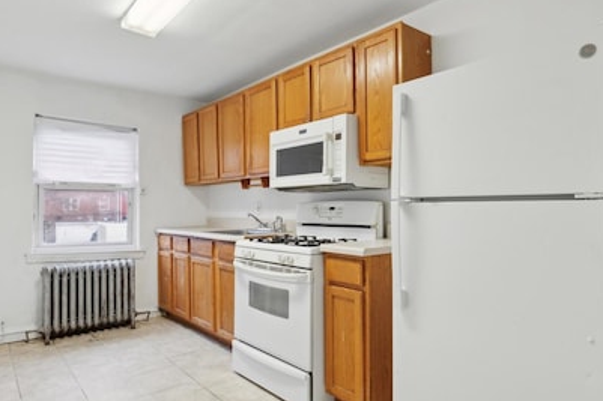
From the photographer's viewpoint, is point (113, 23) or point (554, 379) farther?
point (113, 23)

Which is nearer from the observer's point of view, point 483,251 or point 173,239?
point 483,251

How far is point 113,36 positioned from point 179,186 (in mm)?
1966

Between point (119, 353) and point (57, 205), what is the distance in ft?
5.37

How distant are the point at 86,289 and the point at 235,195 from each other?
5.62ft

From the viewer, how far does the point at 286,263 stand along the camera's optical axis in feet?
8.12

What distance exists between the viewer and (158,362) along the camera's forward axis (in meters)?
3.02

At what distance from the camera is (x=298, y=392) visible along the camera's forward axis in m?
2.35

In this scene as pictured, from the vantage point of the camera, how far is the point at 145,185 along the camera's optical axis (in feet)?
14.2

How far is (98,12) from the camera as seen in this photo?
260cm

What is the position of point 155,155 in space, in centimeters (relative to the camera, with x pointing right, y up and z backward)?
(-163, 50, -442)

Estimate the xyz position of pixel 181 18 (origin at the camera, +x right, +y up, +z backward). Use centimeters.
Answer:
(-82, 123, -272)

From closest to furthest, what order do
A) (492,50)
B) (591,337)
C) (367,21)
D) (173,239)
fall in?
(591,337) → (492,50) → (367,21) → (173,239)

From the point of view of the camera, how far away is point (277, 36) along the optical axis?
3072mm

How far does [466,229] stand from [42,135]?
12.7 feet

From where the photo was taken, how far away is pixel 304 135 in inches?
114

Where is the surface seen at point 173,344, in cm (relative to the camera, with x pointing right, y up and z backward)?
(-111, -124, -343)

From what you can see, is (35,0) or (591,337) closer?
(591,337)

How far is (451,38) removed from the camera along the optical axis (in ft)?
8.39

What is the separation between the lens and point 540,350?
1361mm

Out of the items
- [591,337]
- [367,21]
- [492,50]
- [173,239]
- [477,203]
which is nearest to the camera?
[591,337]

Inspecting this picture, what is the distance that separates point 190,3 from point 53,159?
229cm

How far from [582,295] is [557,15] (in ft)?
5.13
